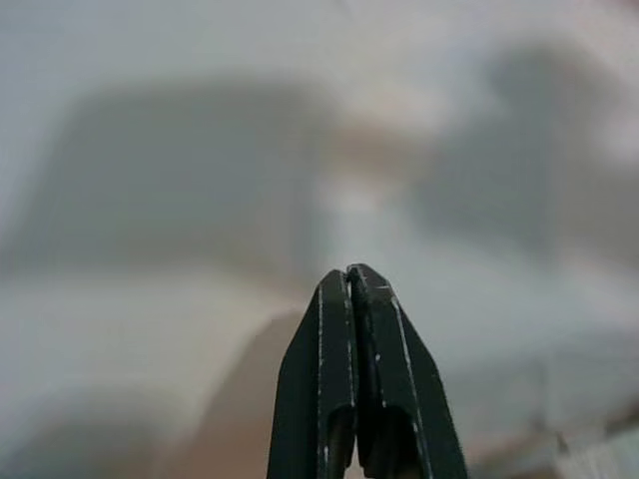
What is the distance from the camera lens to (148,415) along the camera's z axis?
0.322 feet

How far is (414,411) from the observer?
63 mm

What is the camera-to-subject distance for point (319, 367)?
7.0 cm

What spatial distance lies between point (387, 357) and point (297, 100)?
110 millimetres

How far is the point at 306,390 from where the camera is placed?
2.64 inches

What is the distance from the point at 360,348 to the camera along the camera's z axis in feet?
0.247

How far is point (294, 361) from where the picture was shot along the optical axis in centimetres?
7.2

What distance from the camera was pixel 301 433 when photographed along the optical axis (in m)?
0.061

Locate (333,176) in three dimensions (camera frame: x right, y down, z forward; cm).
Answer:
(0.3, -2.1, 13.9)

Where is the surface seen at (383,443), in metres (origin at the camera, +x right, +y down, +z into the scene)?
(0.010, 0.034, 0.066)

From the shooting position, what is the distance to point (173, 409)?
0.100 m

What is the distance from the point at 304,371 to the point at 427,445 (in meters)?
0.023

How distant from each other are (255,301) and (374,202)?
0.052m

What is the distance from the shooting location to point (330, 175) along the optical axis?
0.139m

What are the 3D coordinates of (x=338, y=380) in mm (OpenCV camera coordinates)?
(2, 24, 68)
